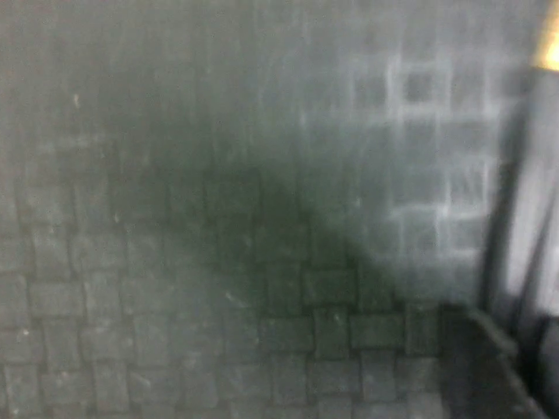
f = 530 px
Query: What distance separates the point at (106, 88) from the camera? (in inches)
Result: Looking through the camera, the point at (106, 88) is about 5.0 in away.
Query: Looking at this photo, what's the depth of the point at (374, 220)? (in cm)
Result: Looking through the camera, the point at (374, 220) is about 12.5 cm away.
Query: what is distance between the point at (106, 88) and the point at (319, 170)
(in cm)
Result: The real-world distance between the point at (106, 88) and the point at (319, 170) is approximately 5.3 cm.
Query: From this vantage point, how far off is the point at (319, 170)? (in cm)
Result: From where the picture was taken, the point at (319, 170) is about 12.5 cm away.
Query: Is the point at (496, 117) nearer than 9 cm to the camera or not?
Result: no
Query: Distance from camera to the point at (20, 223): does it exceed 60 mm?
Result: yes
